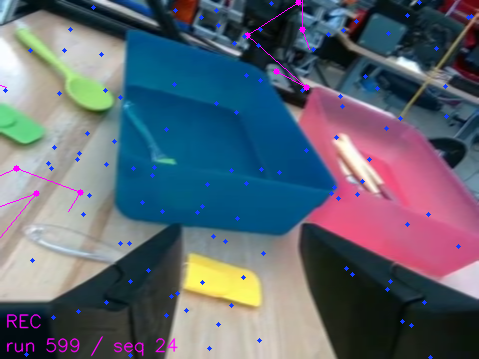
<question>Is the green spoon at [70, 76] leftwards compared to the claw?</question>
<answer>yes</answer>
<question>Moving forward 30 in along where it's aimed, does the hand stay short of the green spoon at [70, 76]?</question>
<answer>no</answer>
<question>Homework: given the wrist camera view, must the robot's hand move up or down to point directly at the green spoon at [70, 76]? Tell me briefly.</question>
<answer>In the picture, up.</answer>
